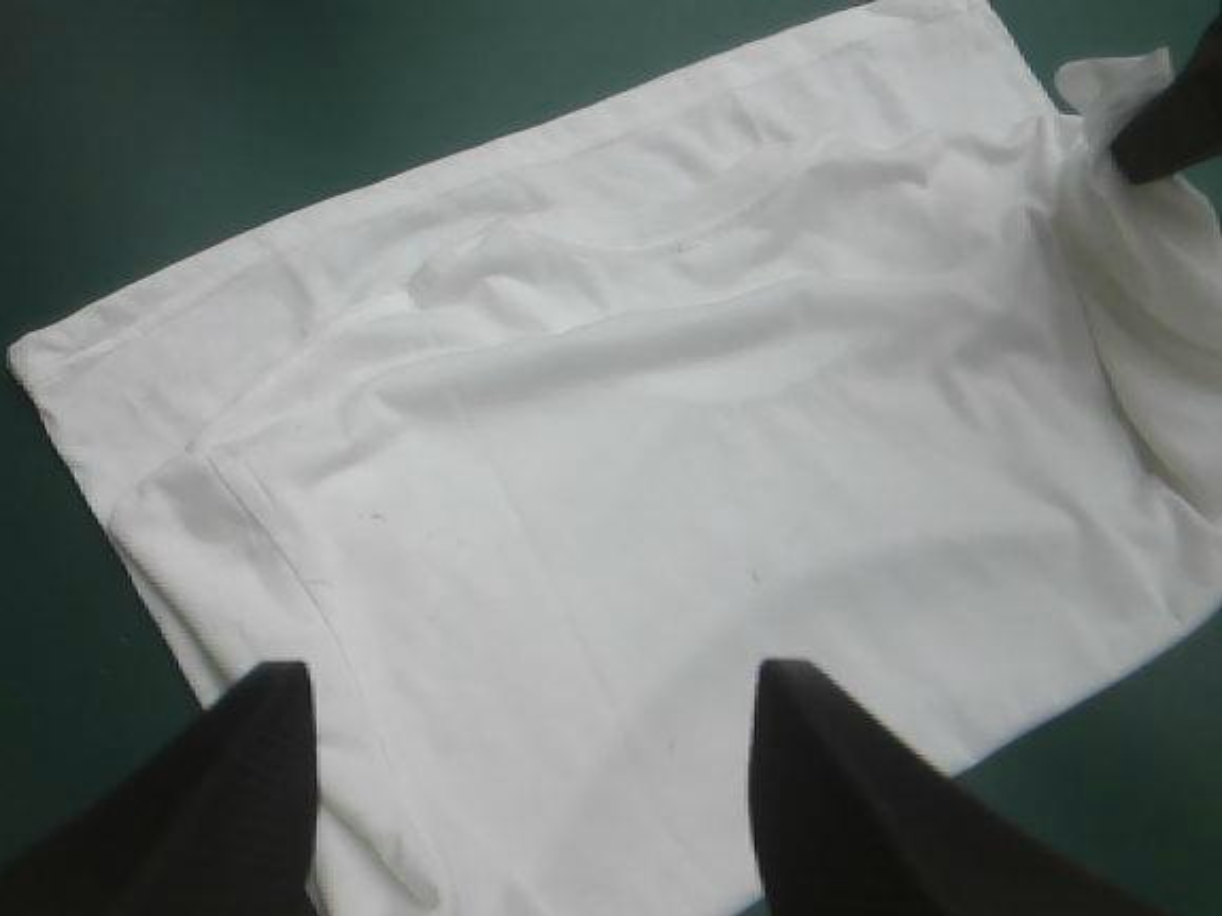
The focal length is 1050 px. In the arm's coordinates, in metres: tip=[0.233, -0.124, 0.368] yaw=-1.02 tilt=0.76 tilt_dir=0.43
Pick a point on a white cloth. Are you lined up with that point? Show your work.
White cloth: pixel (793, 349)
Spot straight below the gripper: (460, 840)
Gap right in the picture: about 0.152 m
Gap up in the picture: about 0.205 m
Picture right, in the arm's axes = (cos(yaw), sin(yaw)) = (cos(-1.02), sin(-1.02)) = (0.523, -0.852)
Picture up, in the arm's axes = (-sin(yaw), cos(yaw)) = (0.852, 0.523)
Move = gap right * picture right + gap up * picture up = 0.152 * (0.523, -0.852) + 0.205 * (0.852, 0.523) = (0.254, -0.022) m
New position = tip + move = (0.233, -0.124) + (0.254, -0.022) = (0.487, -0.146) m
Distance to move = sqrt(0.254^2 + (-0.022)^2) = 0.255 m
Lined up (within 0.02 m)? 0.255 >= 0.02, so no
